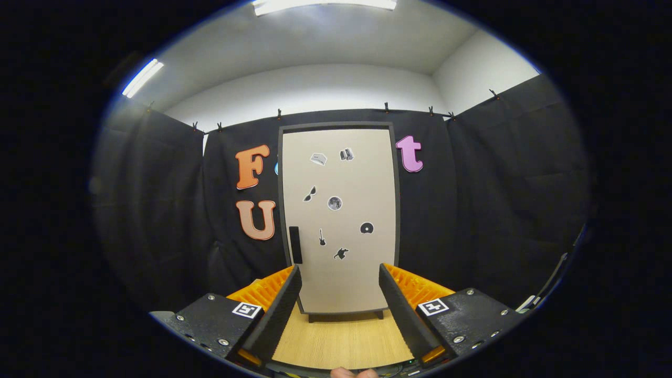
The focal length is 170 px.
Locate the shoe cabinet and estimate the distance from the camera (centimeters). x=340, y=220, 52.1 centimetres
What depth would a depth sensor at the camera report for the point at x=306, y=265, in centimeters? 52.1 centimetres.
